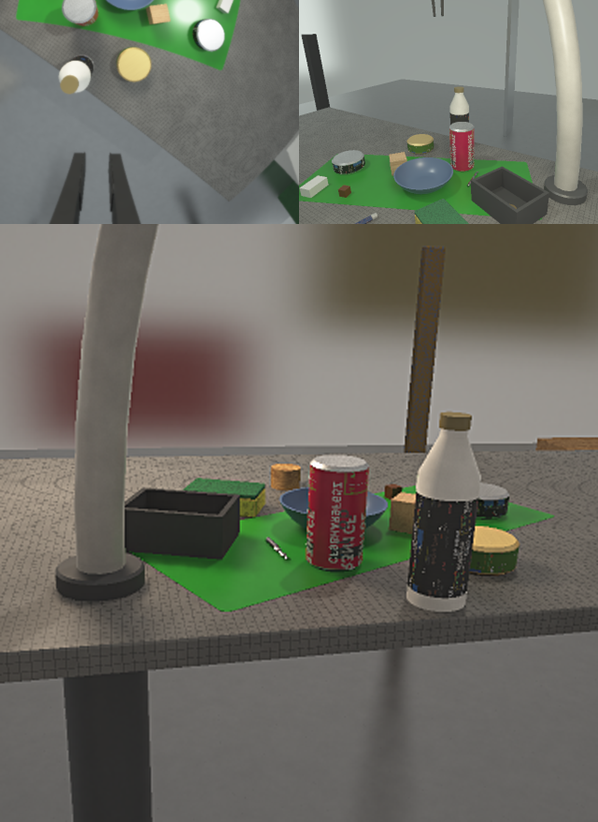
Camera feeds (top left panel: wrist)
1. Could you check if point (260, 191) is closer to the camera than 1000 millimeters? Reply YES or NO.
NO.
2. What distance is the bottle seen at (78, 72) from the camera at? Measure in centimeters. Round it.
33 centimeters.
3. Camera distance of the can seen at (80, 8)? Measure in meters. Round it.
0.32 meters.
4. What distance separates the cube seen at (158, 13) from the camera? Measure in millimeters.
428 millimeters.
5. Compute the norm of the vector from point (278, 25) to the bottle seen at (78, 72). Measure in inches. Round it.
26 inches.
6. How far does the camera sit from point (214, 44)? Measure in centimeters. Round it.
49 centimeters.
